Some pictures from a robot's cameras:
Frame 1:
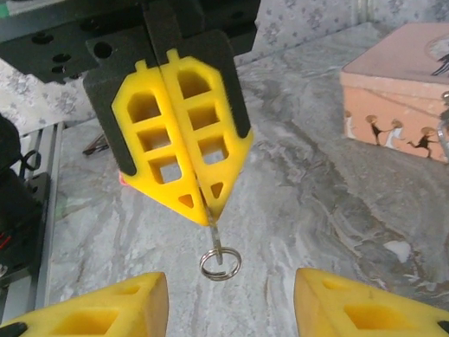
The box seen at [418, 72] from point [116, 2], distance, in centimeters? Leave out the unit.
31.8

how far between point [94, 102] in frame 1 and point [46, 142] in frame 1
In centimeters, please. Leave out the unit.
57.3

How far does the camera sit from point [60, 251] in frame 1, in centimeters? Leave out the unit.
36.4

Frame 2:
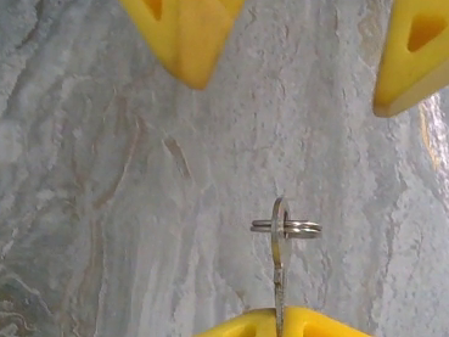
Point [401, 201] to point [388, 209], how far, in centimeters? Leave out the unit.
0.8

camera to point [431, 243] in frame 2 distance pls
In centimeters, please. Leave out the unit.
22.9

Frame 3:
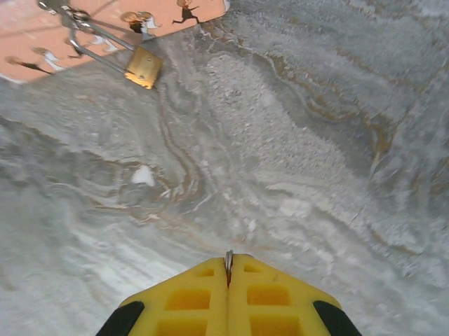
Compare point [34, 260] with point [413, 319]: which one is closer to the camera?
point [413, 319]

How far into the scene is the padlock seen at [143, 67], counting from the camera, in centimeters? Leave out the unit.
23.8

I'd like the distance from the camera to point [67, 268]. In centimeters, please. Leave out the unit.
24.7

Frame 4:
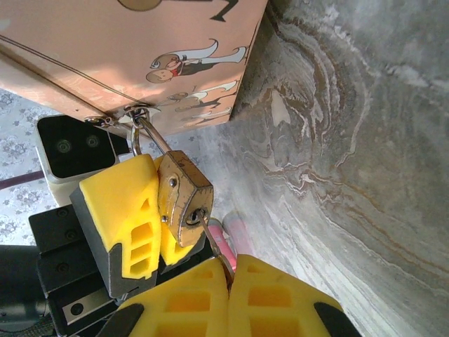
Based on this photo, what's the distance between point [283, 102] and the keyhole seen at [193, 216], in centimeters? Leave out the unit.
6.7

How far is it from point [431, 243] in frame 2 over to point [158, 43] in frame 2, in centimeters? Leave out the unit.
19.2

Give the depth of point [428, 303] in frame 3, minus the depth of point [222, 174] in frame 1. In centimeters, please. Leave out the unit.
6.5

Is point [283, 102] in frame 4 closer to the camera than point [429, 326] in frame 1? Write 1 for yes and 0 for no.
0

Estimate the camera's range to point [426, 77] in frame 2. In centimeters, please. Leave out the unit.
7.3

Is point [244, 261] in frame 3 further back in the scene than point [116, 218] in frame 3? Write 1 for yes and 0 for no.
0

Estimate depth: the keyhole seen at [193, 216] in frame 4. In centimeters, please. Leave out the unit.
10.3

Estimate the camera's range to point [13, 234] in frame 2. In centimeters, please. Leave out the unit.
25.6

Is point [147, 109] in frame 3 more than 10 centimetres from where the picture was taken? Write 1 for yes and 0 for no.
1

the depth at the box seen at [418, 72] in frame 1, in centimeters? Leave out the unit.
32.8

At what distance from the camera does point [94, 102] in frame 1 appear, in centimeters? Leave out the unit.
11.4

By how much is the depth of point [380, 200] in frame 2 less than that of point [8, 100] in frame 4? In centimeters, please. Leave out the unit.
39.0

